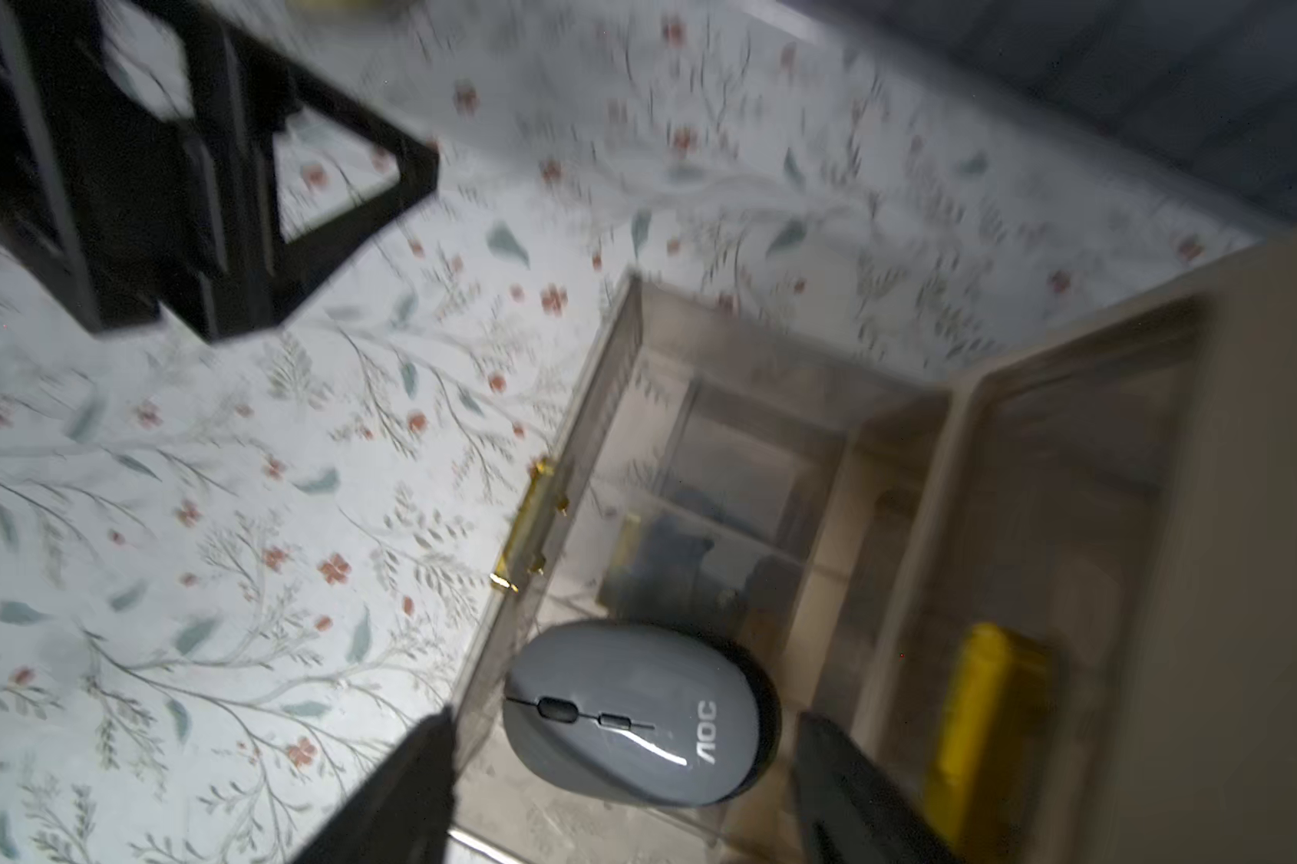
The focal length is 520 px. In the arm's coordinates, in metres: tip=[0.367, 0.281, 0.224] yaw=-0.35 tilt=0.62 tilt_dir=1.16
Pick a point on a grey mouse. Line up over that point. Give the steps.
Grey mouse: at (640, 714)
Spot straight below the gripper: (620, 635)
Offset right in the picture ≈ 0.008 m
Offset up in the picture ≈ -0.027 m
Picture right, in the arm's axes = (cos(yaw), sin(yaw)) = (cos(-0.35), sin(-0.35)) = (0.939, -0.343)
Picture up, in the arm's axes = (-sin(yaw), cos(yaw)) = (0.343, 0.939)
Move = offset right * picture right + offset up * picture up = 0.008 * (0.939, -0.343) + (-0.027) * (0.343, 0.939) = (-0.002, -0.028) m
Goal = tip + move = (0.367, 0.281) + (-0.002, -0.028) = (0.365, 0.253) m
Length of the move = sqrt((-0.002)^2 + (-0.028)^2) = 0.028 m
Lined up to begin with (within 0.02 m)? 0.028 >= 0.02, so no
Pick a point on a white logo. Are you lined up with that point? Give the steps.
White logo: at (707, 704)
Spot straight below the gripper: (620, 635)
Offset right in the picture ≈ 0.033 m
Offset up in the picture ≈ -0.023 m
Picture right, in the arm's axes = (cos(yaw), sin(yaw)) = (cos(-0.35), sin(-0.35)) = (0.939, -0.343)
Picture up, in the arm's axes = (-sin(yaw), cos(yaw)) = (0.343, 0.939)
Move = offset right * picture right + offset up * picture up = 0.033 * (0.939, -0.343) + (-0.023) * (0.343, 0.939) = (0.023, -0.033) m
Goal = tip + move = (0.367, 0.281) + (0.023, -0.033) = (0.390, 0.248) m
Length of the move = sqrt(0.023^2 + (-0.033)^2) = 0.040 m
Lined up (within 0.02 m)? 0.040 >= 0.02, so no
